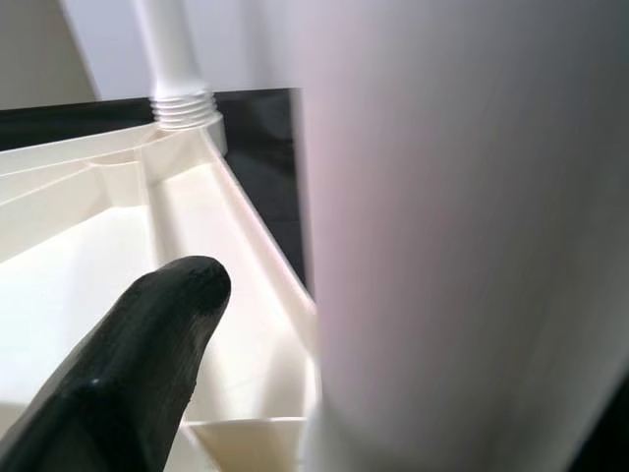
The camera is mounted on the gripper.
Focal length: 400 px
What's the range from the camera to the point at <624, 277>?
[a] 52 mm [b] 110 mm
a
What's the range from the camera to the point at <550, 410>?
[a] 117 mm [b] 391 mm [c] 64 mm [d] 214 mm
c
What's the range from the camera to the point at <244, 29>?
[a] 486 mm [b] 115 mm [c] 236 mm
a
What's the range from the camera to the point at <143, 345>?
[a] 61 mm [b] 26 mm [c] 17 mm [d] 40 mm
a
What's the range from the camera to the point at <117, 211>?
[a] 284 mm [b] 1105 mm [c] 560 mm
a
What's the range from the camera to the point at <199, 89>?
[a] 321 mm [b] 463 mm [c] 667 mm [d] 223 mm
a
